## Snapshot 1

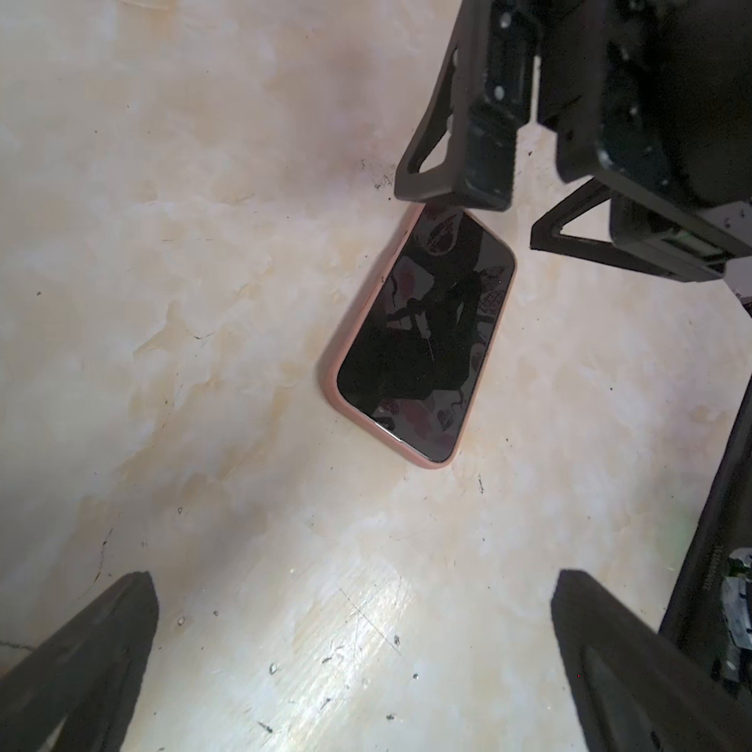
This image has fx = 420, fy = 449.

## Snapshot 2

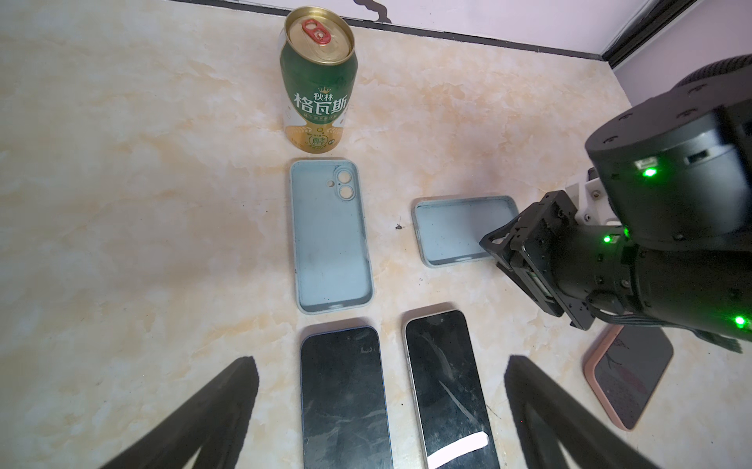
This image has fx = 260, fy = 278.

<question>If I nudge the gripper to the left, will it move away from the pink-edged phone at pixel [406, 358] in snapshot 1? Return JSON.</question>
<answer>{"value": true}</answer>
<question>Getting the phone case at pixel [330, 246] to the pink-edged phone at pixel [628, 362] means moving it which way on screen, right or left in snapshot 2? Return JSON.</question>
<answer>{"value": "right"}</answer>
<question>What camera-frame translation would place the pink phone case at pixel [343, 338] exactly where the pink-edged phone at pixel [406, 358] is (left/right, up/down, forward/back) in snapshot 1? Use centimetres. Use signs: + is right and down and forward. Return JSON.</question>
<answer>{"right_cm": 3.2, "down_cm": 1.0, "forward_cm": -0.1}</answer>
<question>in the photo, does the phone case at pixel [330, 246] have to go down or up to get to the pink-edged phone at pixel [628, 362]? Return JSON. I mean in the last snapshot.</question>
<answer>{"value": "down"}</answer>
